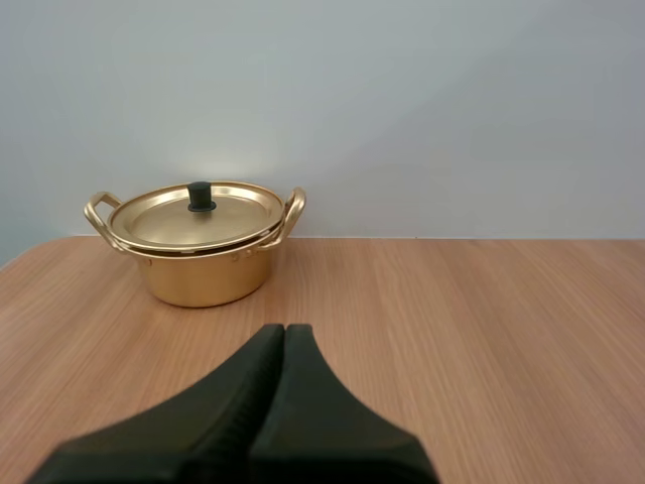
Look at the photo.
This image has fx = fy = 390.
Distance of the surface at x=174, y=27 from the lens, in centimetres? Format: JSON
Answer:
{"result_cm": 39.3}
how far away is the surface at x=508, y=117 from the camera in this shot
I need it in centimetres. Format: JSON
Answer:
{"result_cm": 44.2}
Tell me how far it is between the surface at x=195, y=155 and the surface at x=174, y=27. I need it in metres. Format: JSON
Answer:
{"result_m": 0.133}
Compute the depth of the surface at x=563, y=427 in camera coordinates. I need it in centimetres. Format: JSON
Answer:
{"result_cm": 26.4}
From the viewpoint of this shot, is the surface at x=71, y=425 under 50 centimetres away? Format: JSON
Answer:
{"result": true}
